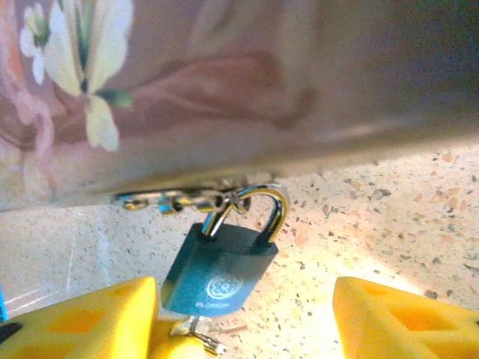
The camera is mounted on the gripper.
Q1. distance camera the key at (198, 336)
(Unit: centimetres)
A1. around 9.5 cm

Q2. Relative to my fingertips, how far to the side is the key at (198, 336), in centimetres?
A2. left by 1.5 cm

Q3. What's the image-vertical offset of the padlock at (216, 281) from the gripper's line in the wrist camera, in centimetres?
A3. up by 0.8 cm

Q4. How far left/right must the TCP travel to sit in line with the padlock at (216, 281), in centimetres?
A4. left by 0.8 cm

